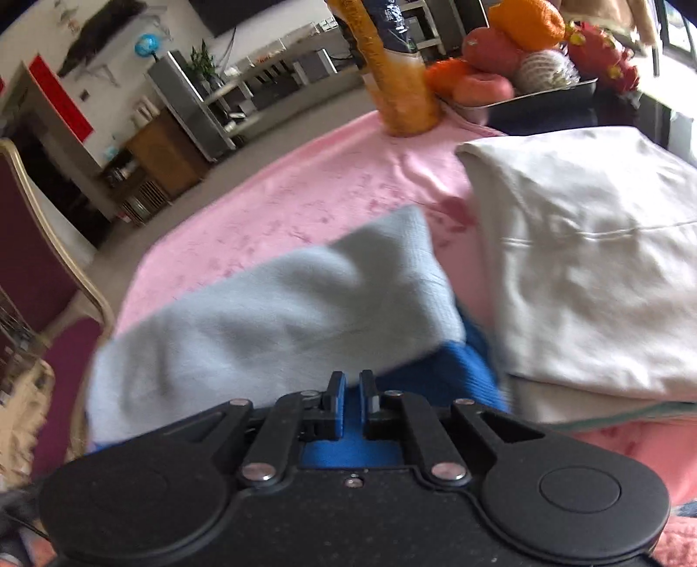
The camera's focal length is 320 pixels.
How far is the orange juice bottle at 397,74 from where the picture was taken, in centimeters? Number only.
35.7
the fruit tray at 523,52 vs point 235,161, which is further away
point 235,161
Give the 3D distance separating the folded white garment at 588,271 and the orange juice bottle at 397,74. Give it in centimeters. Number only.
35.6
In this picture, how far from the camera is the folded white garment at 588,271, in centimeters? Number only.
16.2
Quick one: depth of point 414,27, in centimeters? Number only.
156.8
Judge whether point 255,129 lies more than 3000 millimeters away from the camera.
no
